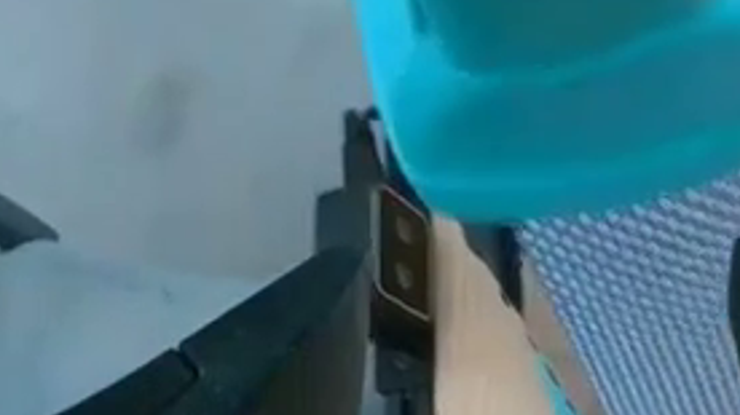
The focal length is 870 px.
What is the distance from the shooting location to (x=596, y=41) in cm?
10.1

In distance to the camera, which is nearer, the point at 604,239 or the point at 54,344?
the point at 604,239

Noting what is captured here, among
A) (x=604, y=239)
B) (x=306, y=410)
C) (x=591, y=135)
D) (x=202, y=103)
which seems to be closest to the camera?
(x=306, y=410)

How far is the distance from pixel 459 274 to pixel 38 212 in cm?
129.0

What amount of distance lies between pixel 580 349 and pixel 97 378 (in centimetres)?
48.5

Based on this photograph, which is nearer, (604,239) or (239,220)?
(604,239)

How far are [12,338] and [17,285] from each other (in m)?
0.051

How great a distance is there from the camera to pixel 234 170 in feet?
4.451

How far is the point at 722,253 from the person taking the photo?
160 mm

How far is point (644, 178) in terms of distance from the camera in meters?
0.123

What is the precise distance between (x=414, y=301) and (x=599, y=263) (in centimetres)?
16.0

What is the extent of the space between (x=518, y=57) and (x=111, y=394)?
0.199ft

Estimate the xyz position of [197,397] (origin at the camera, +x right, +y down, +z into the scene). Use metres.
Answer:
(-0.013, 0.014, 0.069)

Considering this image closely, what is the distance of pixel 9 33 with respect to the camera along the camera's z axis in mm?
1748

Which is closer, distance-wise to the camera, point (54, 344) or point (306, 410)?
point (306, 410)

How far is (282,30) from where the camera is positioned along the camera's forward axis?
1447 millimetres

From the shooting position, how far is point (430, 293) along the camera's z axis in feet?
1.080

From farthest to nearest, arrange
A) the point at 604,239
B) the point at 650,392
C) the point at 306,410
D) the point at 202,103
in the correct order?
the point at 202,103 > the point at 650,392 > the point at 604,239 > the point at 306,410

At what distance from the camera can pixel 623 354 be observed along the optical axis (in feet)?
0.653

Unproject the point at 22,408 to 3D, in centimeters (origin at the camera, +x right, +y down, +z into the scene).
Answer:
(-22.8, 13.1, 61.7)

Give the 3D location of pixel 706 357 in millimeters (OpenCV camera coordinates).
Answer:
(79, 35, 201)

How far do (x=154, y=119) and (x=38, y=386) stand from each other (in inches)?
35.59

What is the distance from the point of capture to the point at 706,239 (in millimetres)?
155
